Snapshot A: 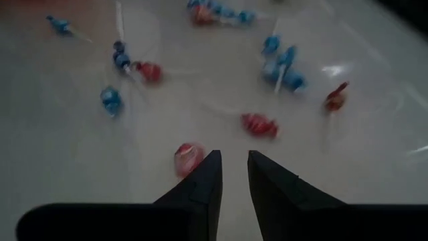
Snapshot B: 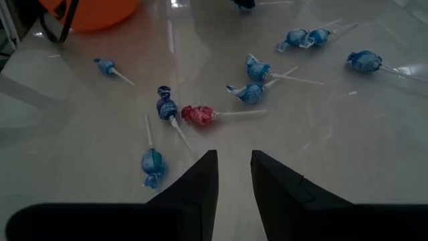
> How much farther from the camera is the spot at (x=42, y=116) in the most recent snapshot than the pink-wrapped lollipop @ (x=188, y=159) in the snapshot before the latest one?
72 mm
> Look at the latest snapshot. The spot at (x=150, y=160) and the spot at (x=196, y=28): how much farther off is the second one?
approx. 144 mm
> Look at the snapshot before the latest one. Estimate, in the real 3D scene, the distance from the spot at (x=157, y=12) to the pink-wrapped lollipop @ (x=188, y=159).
approx. 277 mm
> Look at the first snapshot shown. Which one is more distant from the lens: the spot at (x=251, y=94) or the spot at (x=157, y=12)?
the spot at (x=157, y=12)
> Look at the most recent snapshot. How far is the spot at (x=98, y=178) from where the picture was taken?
approx. 199 mm
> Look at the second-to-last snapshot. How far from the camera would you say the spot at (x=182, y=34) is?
approx. 324 mm
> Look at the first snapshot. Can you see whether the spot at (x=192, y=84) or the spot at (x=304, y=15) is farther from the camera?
the spot at (x=304, y=15)
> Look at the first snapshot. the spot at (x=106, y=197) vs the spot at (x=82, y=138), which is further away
the spot at (x=82, y=138)
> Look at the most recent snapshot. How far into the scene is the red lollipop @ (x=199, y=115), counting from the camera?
approx. 204 mm
